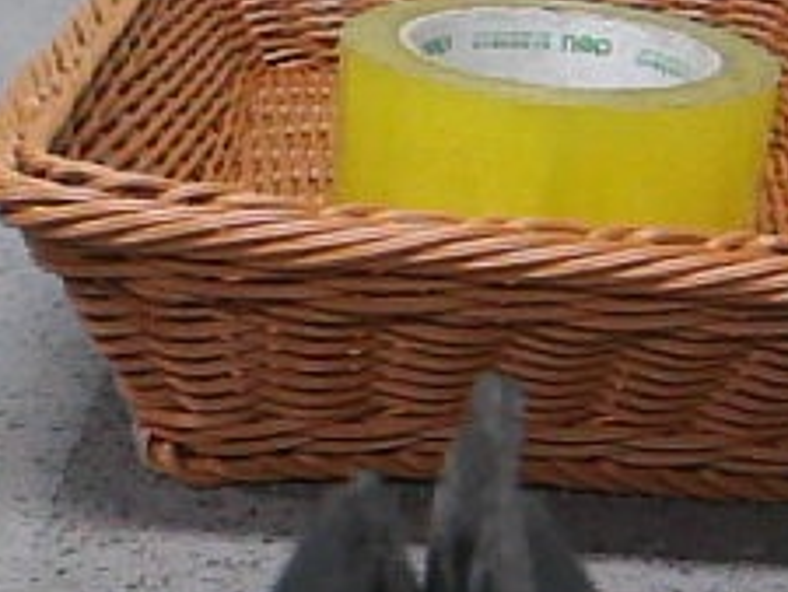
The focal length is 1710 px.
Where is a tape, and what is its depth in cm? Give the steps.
Position in the image: (509, 106)
Edges: (341, 95), (768, 121)
Size in the image = sqrt((768 - 341)**2 + (121 - 95)**2) = 428 px
Real size ~ 10.3 cm
Distance from the camera = focal length * real size / size in the image = 1710 * 10.3 / 428 = 41.2 cm
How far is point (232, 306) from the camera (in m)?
0.307
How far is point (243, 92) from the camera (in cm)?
56.4
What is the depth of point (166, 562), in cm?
31.2
